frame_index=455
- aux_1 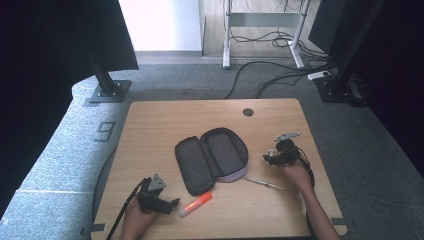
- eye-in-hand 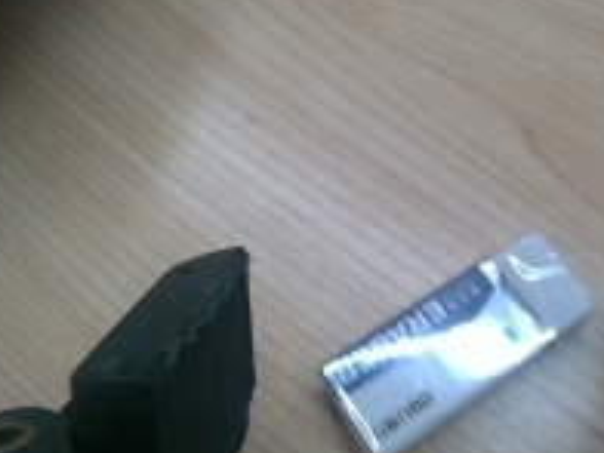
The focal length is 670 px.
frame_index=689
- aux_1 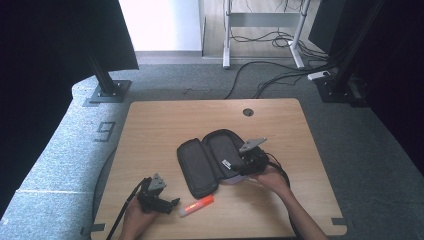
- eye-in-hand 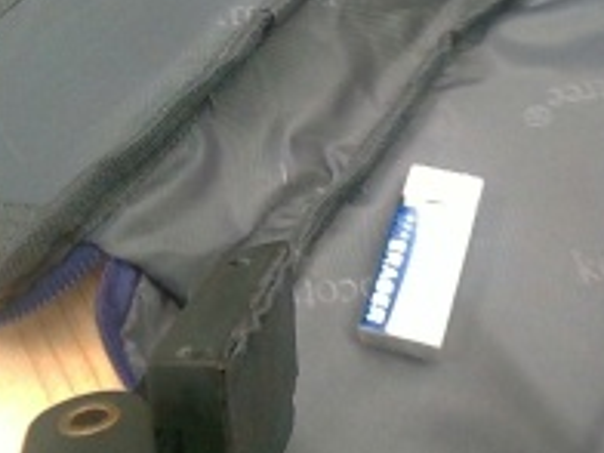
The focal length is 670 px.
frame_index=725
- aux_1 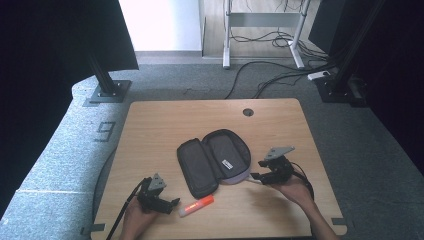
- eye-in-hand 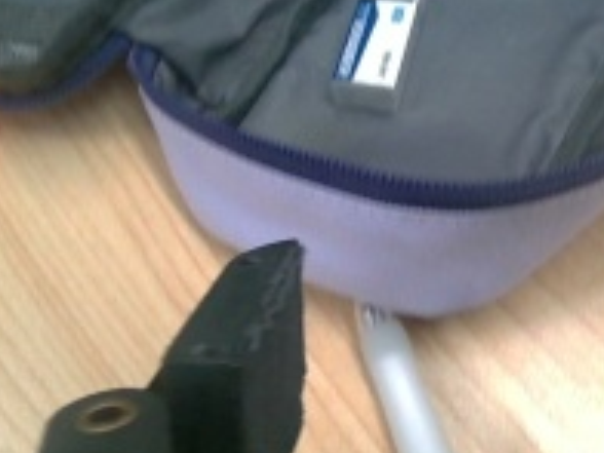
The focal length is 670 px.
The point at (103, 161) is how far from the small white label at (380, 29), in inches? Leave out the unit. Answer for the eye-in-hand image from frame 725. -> 3.5
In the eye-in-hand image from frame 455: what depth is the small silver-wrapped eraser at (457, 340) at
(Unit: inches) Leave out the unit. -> 4.1
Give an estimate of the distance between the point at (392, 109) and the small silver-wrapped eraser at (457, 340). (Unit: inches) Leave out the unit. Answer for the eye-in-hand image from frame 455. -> 2.1
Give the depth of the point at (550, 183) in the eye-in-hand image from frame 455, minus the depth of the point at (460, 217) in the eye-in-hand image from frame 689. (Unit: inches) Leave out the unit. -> -1.0
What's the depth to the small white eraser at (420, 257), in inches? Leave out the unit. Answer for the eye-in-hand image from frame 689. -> 5.8
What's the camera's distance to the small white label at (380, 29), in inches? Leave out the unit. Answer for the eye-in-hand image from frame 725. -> 7.5
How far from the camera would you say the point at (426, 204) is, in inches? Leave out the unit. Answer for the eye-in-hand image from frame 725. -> 5.2
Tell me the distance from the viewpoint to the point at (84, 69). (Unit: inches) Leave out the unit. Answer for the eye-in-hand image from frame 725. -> 7.8
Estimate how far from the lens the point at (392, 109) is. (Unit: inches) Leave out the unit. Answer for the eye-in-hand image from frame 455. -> 5.3
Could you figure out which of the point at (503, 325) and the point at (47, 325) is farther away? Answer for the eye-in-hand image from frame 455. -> point at (47, 325)
